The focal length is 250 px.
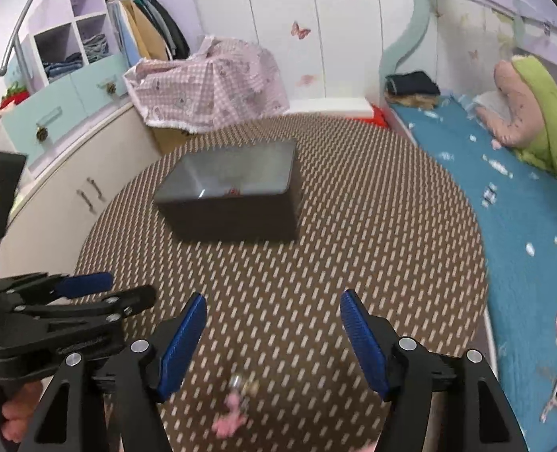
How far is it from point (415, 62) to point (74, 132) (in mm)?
1915

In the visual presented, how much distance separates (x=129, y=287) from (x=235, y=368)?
158 mm

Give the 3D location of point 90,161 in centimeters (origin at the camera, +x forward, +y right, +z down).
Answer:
(72.2, -71.8, -26.0)

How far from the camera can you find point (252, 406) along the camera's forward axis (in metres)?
0.14

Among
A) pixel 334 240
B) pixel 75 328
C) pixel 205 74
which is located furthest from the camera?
pixel 205 74

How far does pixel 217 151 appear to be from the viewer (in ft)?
0.89

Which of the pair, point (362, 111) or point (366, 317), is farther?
point (362, 111)

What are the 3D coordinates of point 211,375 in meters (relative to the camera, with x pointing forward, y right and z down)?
(0.161, -0.051, 0.116)

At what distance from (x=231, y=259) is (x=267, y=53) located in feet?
4.69

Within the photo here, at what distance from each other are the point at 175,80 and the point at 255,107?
1.433 feet

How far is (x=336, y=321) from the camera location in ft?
0.59

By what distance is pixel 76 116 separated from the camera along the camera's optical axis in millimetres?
688

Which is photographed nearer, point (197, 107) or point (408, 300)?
point (408, 300)

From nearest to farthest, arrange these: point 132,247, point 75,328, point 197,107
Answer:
1. point 75,328
2. point 132,247
3. point 197,107

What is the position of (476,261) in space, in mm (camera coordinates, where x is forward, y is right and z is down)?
(186, 199, 32)

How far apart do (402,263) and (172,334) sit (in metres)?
0.20

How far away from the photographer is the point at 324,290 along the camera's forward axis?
0.20 m

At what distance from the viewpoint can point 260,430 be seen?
12.7 centimetres

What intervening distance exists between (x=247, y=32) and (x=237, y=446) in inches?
70.21

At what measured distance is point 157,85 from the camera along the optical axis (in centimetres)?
85.6

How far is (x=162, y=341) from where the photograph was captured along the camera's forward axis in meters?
0.07

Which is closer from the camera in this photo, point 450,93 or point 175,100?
point 175,100

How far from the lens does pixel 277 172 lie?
21.4cm
